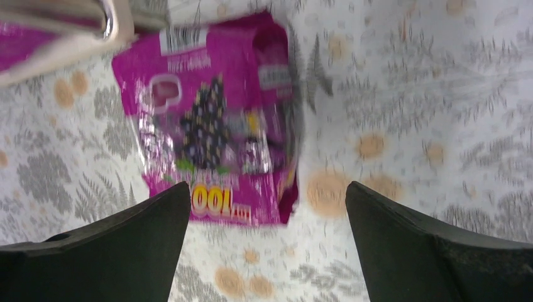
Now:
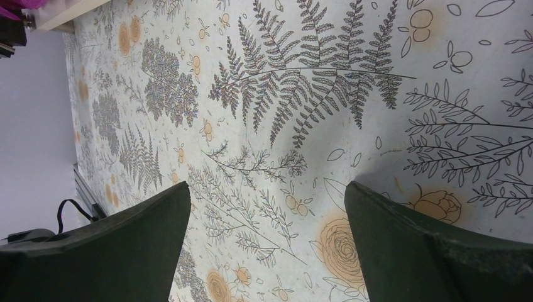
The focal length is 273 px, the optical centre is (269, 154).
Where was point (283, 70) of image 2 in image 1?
hidden
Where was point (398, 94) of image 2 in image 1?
[334, 87]
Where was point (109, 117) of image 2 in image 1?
[51, 175]
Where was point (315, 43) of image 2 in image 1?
hidden
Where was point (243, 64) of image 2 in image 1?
hidden
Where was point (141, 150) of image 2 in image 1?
[108, 194]
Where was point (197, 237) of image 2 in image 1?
[197, 247]
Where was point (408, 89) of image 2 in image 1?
[338, 83]
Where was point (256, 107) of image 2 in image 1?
hidden
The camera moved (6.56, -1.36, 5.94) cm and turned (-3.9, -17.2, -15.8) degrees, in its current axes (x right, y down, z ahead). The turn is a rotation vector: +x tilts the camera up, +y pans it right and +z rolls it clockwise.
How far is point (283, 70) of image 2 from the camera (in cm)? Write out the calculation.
In image 1: hidden, so can't triangulate
Depth by eye ~ 17.2 cm
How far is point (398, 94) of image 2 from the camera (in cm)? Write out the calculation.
In image 1: (334, 87)
Lens distortion: small
Corrected for the turn = (334, 87) rotated by (3.9, 17.2, 15.8) degrees = (454, 92)
Shift in x = 454 - 398 = 56 px
Pixels from centre = 454 - 269 = 185 px
Depth = (focal length * move right - pixels from centre * move ahead) / shift = (273 * 6.56 - 185 * 5.94) / 56 = (1790.88 - 1098.9) / 56 = 691.98 / 56 = 12.4 cm
